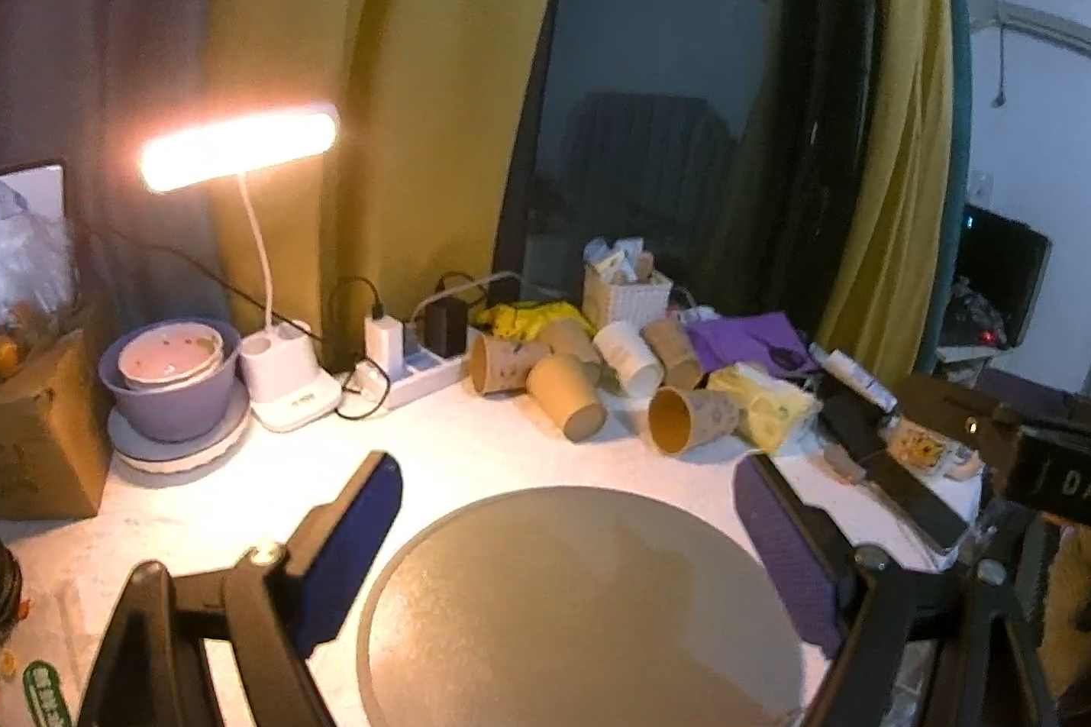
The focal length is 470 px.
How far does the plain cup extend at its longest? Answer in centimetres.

Estimated 10.0 centimeters.

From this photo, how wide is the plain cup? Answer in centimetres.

I'd put it at 6.3 centimeters.

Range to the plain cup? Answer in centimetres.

Its depth is about 47.2 centimeters.

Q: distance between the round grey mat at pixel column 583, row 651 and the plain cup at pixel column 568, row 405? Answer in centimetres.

25.4 centimeters or so.

